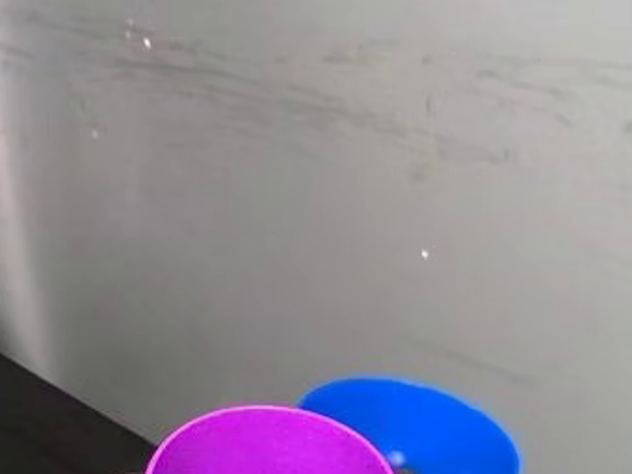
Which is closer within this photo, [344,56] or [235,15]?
[344,56]

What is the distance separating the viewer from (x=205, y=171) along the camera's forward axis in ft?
2.457

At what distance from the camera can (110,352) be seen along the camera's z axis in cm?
94.9

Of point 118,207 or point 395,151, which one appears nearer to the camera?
point 395,151

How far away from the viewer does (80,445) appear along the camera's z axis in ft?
1.459

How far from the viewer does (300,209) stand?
702mm

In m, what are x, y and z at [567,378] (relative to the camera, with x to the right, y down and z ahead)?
(0.201, 0.115, 0.620)

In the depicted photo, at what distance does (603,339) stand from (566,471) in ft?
0.440

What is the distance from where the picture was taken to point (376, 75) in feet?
2.023

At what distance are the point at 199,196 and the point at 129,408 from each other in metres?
0.372

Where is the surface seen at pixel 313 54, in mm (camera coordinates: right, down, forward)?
(-4, -157, 641)

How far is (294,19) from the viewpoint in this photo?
2.093ft

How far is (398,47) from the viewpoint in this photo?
0.600 m

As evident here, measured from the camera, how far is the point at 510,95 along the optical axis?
568 millimetres

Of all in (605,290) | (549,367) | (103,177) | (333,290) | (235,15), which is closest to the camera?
(605,290)

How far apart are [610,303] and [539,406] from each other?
0.114m

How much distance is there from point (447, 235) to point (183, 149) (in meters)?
0.289

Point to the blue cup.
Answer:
(439, 456)
